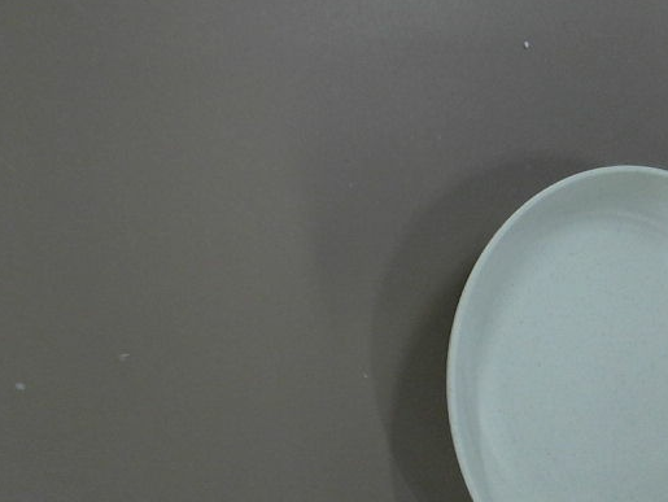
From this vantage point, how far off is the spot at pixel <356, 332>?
270 mm.

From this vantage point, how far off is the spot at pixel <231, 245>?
260 mm.

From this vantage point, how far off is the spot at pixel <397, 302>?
277 mm.

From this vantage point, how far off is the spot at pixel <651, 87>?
330 mm.

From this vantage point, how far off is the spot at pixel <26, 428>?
229 mm.

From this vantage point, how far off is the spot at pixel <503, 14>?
312 mm.

